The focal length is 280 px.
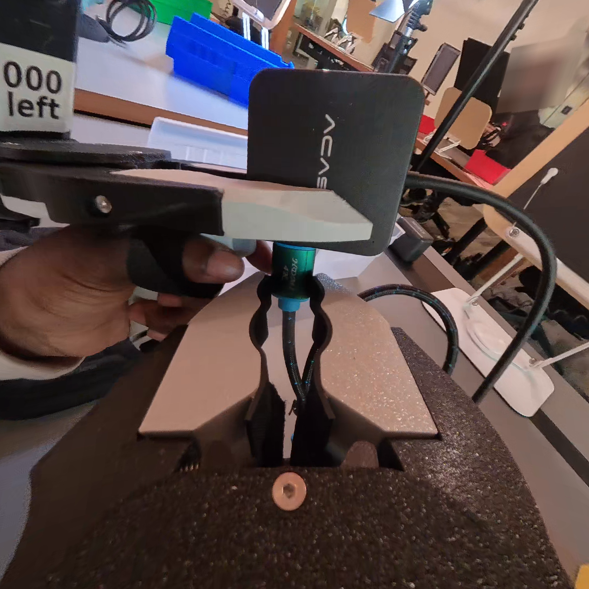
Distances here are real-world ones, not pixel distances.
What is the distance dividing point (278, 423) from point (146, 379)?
0.202 m

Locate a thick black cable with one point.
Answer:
(505,210)

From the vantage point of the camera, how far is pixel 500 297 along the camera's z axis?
7.045 ft

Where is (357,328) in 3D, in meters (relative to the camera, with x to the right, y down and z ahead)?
(0.021, 0.011, 0.094)

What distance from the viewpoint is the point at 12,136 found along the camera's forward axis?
11.8cm

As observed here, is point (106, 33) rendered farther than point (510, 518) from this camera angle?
Yes

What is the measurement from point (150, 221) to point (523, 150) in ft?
9.394

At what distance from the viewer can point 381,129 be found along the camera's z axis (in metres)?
0.096

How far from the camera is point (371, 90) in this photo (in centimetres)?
9.3

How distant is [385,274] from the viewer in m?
0.507

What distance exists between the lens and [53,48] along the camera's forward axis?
0.116m

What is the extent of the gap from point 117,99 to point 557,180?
67.6 centimetres

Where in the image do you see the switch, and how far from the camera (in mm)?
(333, 141), 100 mm

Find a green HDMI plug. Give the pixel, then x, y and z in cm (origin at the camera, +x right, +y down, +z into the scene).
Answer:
[292,269], at (-0.1, -1.1, 12.4)

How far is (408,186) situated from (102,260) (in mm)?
120

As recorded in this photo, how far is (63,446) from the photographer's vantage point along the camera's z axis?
0.195 ft

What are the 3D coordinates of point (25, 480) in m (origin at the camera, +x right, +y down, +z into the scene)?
(-0.164, 0.114, 0.172)

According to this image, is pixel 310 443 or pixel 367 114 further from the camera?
pixel 310 443

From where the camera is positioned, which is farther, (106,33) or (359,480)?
(106,33)

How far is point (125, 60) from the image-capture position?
0.605 metres
